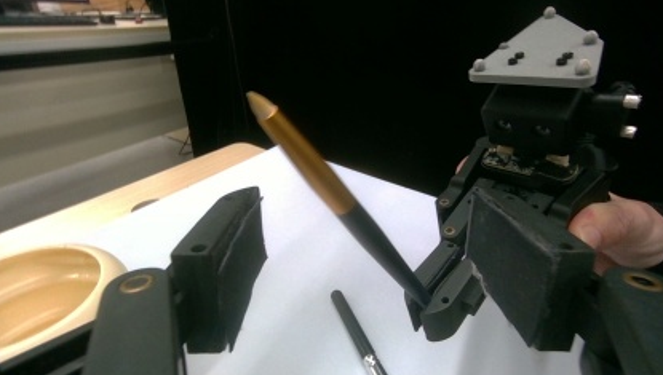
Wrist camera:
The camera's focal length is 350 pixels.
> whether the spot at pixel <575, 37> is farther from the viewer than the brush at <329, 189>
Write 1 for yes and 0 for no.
1
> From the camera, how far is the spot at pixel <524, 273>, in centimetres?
7.6 centimetres
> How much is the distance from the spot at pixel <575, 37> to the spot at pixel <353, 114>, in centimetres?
98.2 centimetres
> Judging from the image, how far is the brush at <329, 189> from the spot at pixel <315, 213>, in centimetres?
37.0 centimetres
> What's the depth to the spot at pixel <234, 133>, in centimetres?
154.6 centimetres
